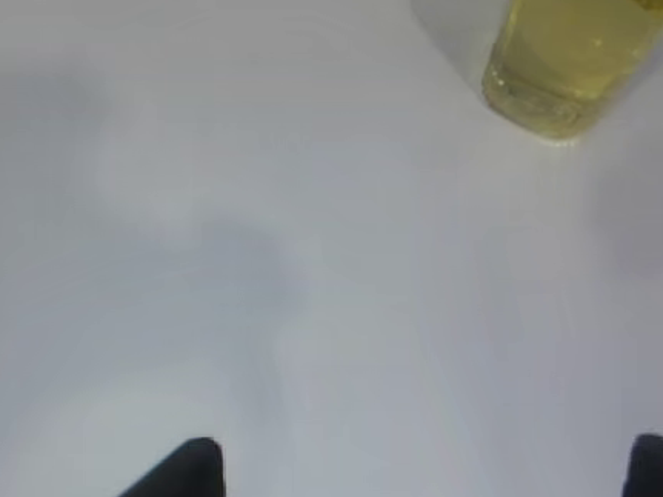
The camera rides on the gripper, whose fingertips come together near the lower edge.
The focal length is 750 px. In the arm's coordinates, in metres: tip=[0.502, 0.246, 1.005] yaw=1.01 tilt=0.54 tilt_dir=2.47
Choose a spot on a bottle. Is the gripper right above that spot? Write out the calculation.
Bottle: pixel (593, 5)
Going straight down, the gripper lands at: (382, 439)
Error right in the picture ≈ 0.070 m
Error up in the picture ≈ 0.159 m
Picture right, in the arm's axes = (cos(yaw), sin(yaw)) = (cos(1.01), sin(1.01)) = (0.532, 0.847)
Picture up, in the arm's axes = (-sin(yaw), cos(yaw)) = (-0.847, 0.532)
Move = error right · picture right + error up · picture up = 0.070 · (0.532, 0.847) + 0.159 · (-0.847, 0.532) = (-0.097, 0.144) m
New position = tip + move = (0.502, 0.246) + (-0.097, 0.144) = (0.405, 0.390) m
Distance to move = √((-0.097)² + 0.144²) = 0.174 m
Lined up (within 0.02 m)? 0.174 ≥ 0.02, so no
